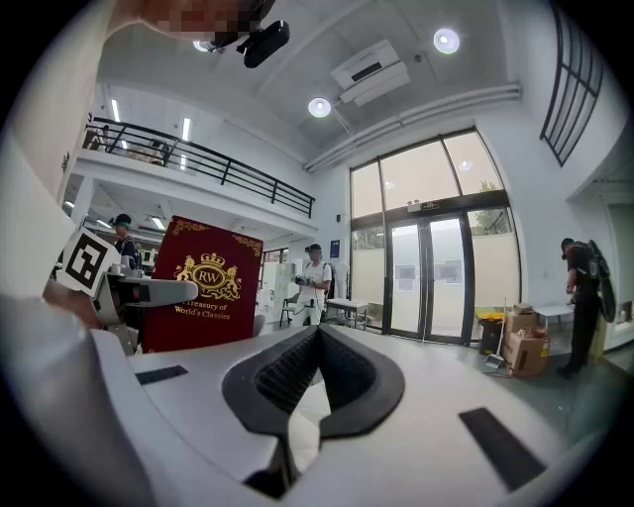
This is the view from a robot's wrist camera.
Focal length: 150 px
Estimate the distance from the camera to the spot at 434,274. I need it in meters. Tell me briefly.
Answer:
Maybe 2.4 meters.
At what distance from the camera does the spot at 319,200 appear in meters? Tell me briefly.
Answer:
Roughly 4.5 meters.
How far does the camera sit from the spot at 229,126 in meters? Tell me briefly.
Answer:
2.8 meters from the camera.
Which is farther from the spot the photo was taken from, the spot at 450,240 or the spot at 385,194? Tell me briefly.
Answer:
The spot at 385,194 is the farther one.
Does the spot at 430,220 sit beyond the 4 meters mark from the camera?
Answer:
no
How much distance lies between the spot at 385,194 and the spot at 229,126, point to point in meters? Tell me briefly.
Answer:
Straight line: 4.4 meters.
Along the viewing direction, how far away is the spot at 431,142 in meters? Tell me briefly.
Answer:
Maybe 2.6 meters.
